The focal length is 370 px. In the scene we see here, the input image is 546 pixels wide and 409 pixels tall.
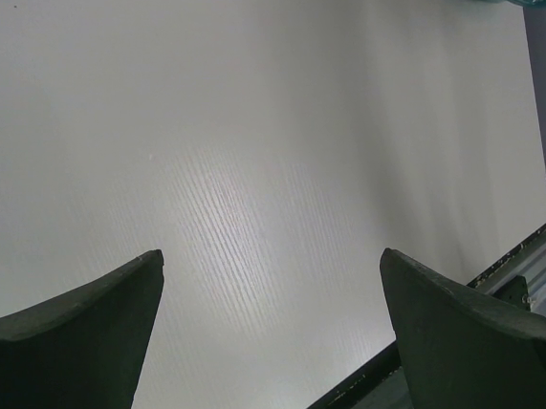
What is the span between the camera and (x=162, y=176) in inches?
11.88

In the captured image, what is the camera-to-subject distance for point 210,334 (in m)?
0.33

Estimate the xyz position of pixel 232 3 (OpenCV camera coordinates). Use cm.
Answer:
(-3.5, -17.6, 32.9)

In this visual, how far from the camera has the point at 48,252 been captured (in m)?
0.26

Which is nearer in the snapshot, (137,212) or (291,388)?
(137,212)

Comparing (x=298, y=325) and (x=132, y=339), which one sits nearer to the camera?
(x=132, y=339)

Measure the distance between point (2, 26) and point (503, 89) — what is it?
598 mm

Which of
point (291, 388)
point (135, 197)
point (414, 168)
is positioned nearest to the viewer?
point (135, 197)

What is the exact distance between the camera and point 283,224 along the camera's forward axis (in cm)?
36.1

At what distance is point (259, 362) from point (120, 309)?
0.900 ft

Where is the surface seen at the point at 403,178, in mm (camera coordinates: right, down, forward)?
(155, -31, 443)

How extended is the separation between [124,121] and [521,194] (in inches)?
23.00

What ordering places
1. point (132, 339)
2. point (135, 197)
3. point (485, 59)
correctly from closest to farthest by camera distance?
point (132, 339) → point (135, 197) → point (485, 59)

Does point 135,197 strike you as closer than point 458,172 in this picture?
Yes

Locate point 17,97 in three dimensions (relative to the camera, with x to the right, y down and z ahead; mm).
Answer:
(-172, -72, 253)

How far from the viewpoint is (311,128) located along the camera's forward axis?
1.227 ft

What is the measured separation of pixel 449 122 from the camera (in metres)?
0.48

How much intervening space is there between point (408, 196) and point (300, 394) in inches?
10.06

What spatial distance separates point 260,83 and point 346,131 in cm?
10.9

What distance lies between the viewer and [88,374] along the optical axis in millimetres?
89

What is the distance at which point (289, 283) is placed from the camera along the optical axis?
14.44 inches

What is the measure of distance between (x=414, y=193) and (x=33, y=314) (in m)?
0.44

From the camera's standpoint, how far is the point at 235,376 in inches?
13.37
